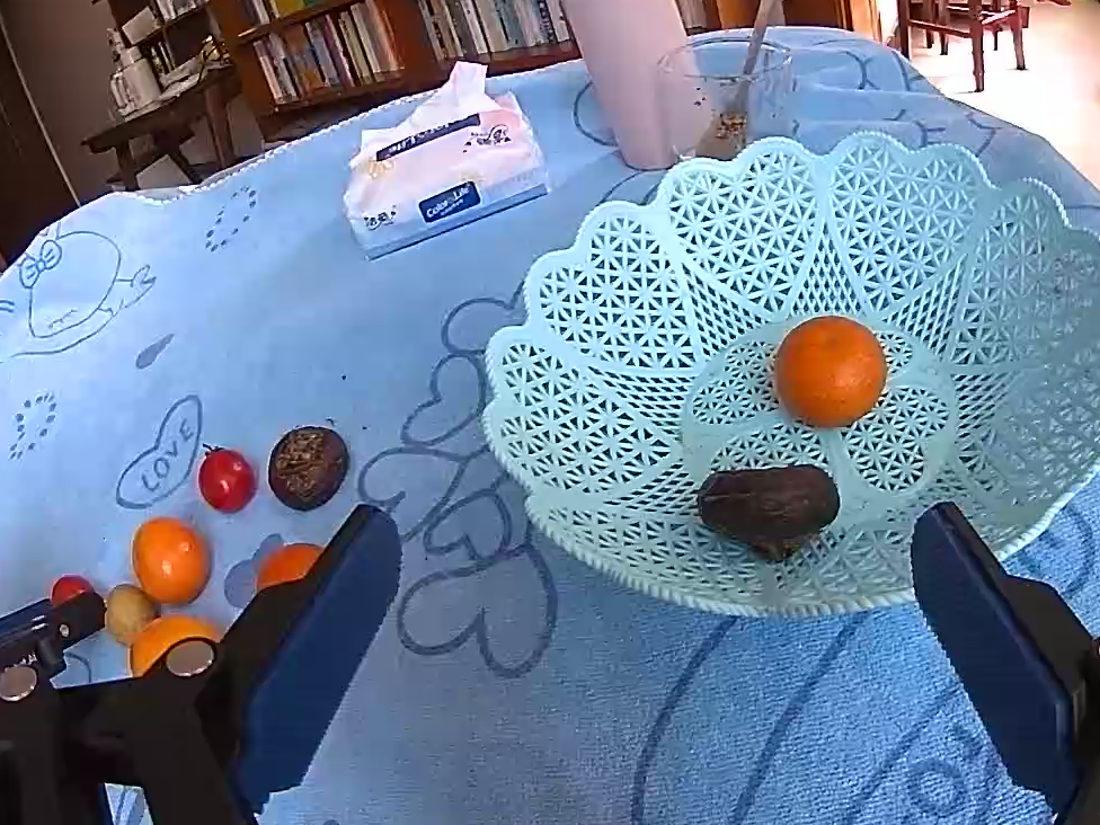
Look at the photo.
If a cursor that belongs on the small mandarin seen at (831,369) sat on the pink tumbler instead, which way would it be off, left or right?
Left
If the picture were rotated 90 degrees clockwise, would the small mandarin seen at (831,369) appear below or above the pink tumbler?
Below
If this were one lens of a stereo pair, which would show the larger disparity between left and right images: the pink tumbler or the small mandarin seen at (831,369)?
The small mandarin
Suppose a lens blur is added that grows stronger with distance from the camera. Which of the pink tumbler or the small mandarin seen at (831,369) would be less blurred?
The small mandarin
